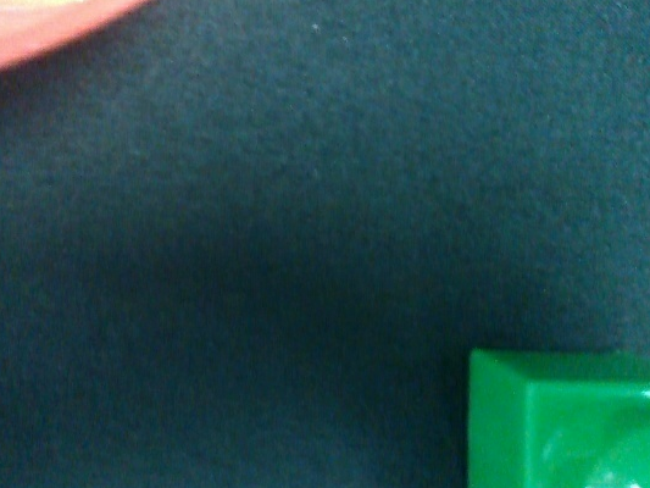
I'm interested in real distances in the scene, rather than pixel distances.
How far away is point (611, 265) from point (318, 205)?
5.7 cm

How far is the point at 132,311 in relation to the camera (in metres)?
0.144

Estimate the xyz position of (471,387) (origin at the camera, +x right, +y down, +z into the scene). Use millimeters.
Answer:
(28, 27, 142)

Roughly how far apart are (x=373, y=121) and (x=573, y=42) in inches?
1.61

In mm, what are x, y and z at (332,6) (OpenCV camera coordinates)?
(1, -46, 145)

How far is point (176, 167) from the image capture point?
0.144 m

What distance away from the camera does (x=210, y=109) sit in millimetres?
145

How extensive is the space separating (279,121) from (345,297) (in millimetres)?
37

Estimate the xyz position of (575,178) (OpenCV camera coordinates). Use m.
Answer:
(0.048, -0.013, 0.145)

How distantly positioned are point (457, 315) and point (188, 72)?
71mm

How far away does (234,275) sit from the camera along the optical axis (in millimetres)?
144

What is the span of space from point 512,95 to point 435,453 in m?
0.071

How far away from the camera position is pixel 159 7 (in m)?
0.144

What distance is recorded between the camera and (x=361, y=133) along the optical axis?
0.145m

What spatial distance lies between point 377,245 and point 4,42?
8.4cm

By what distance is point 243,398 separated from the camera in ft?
0.473

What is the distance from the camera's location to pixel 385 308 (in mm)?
145

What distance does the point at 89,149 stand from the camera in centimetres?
14.4
